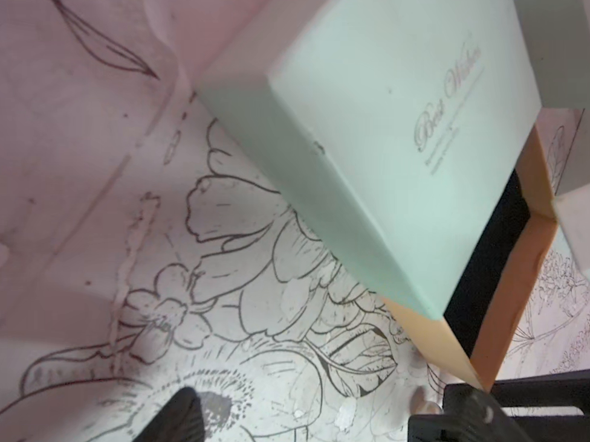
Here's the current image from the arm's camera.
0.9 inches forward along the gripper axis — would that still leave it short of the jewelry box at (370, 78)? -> Yes
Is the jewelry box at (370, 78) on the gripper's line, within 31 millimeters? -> No
